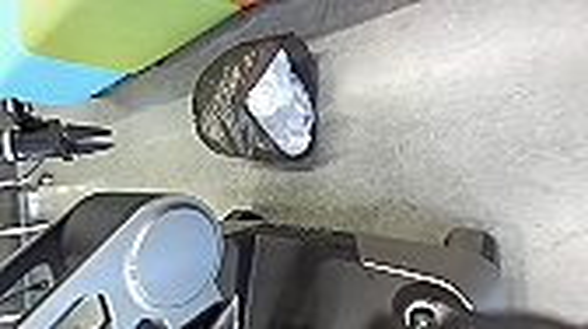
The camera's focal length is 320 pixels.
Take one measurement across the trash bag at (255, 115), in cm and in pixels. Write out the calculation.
Actual span ≈ 27.2 cm
Opposite edges: (255, 43), (255, 159)
Span in the image = 159 - 43 = 116 px
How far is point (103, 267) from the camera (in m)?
0.298
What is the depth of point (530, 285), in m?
0.568
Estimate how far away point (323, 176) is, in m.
0.822
